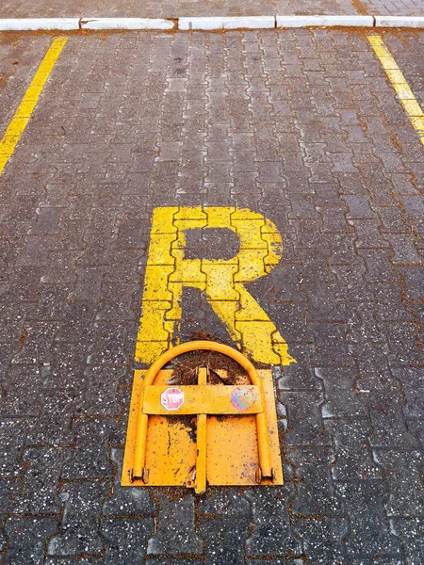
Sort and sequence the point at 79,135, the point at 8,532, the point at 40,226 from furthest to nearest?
the point at 79,135
the point at 40,226
the point at 8,532

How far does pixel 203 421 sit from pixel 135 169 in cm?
302

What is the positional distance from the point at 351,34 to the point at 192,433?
6.99 m

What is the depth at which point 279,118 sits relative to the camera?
18.5ft

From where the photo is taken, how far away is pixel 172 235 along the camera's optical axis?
4.21 metres

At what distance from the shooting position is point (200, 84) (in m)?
6.26

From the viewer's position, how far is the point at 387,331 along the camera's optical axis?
348 cm

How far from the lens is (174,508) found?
2.65m

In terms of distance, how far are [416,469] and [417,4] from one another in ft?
26.8

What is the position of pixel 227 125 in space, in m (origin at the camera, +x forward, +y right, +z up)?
(5.55, 0.19, 1.88)

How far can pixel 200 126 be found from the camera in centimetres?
554

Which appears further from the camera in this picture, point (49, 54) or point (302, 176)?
point (49, 54)

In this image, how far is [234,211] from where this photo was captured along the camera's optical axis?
4.46 meters

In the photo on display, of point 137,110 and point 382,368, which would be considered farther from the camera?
point 137,110

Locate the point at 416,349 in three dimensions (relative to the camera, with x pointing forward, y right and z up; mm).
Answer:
(3385, 1499, -493)

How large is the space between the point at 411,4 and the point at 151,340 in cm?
789

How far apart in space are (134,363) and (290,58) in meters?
5.45

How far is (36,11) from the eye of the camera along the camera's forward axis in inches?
308

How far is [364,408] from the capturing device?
3074 mm

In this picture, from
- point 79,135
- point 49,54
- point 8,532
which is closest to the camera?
point 8,532

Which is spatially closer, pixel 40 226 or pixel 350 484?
pixel 350 484

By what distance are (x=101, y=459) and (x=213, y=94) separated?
484 cm

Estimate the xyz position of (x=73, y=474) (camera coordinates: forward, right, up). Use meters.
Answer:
(2.79, -0.83, -1.16)
